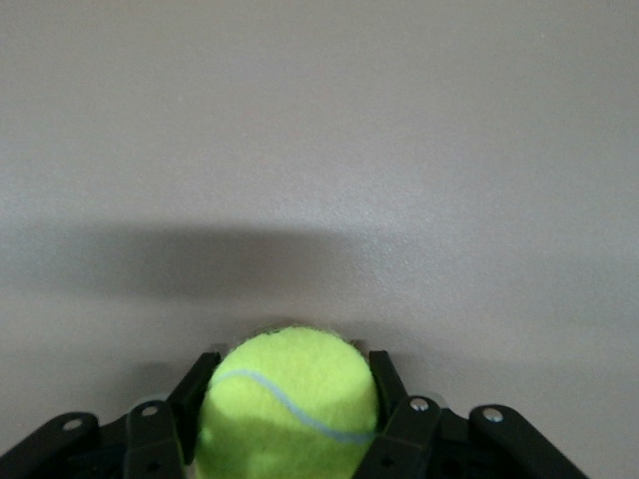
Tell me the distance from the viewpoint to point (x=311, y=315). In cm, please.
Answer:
Roughly 16.0 centimetres
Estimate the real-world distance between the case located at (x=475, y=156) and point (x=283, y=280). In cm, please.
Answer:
Not visible
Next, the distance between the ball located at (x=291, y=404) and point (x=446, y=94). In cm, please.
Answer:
Roughly 14.0 centimetres
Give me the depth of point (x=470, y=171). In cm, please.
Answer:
Roughly 16.7 centimetres
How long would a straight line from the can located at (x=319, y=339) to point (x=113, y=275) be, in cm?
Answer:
Not in the image
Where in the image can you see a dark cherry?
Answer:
Can't see any dark cherry
